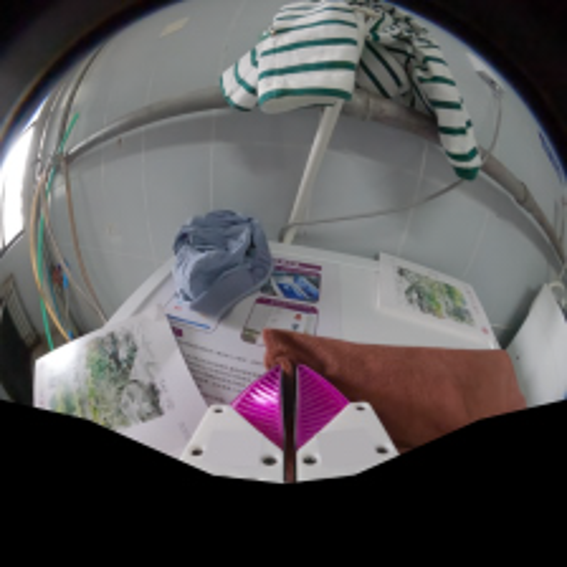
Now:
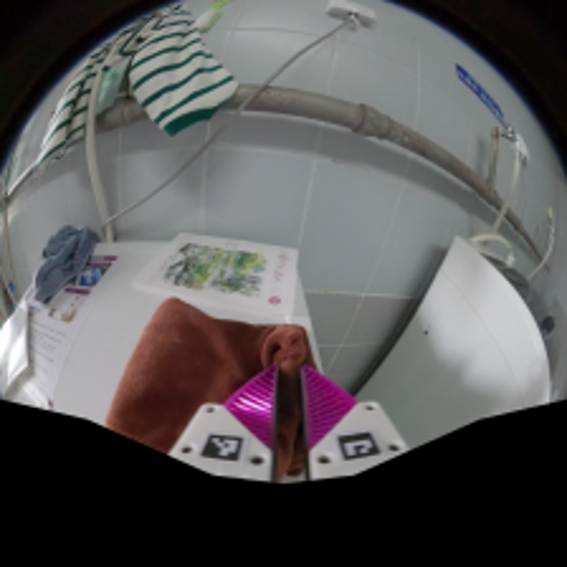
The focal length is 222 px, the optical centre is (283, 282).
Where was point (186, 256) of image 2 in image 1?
[410, 282]
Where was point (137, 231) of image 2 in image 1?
[327, 240]
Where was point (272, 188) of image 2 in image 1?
[461, 229]
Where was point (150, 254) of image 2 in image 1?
[362, 271]
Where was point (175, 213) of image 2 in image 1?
[379, 232]
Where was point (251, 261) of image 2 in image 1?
[456, 294]
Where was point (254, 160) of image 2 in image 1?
[455, 202]
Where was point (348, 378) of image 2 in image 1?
hidden
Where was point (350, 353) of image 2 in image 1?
hidden
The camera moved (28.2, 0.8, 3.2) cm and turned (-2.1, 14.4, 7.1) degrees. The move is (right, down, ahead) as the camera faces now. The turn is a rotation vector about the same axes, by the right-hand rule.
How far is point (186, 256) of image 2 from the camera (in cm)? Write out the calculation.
Match in image 1: (410, 282)
Lens distortion: too large to triangulate
Depth by eye ≈ 33.9 cm
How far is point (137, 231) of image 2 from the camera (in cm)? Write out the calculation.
Match in image 1: (327, 240)
Lens distortion: too large to triangulate
Depth by eye ≈ 39.5 cm
